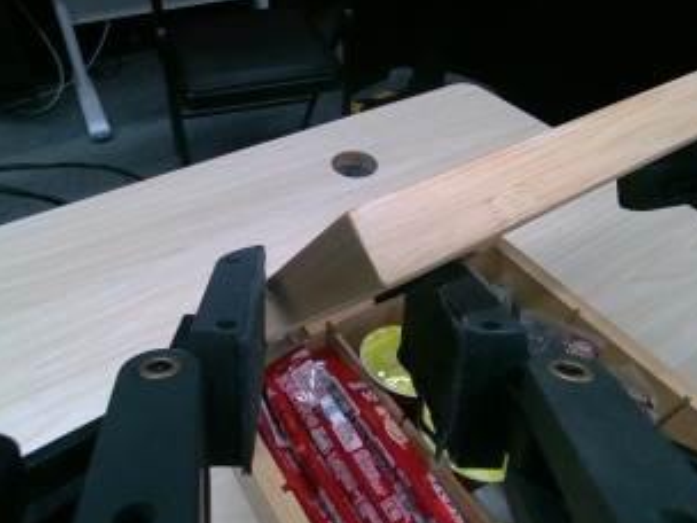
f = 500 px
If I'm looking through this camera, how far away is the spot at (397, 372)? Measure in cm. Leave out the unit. 27
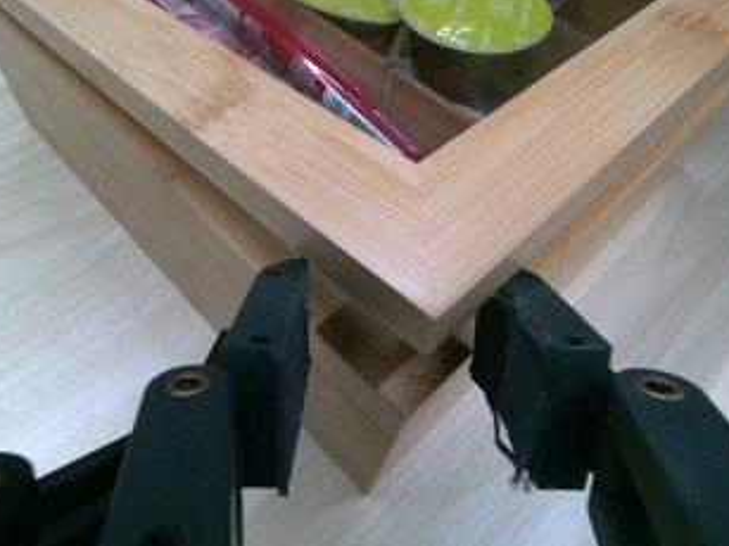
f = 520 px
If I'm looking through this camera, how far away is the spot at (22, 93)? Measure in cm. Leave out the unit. 21
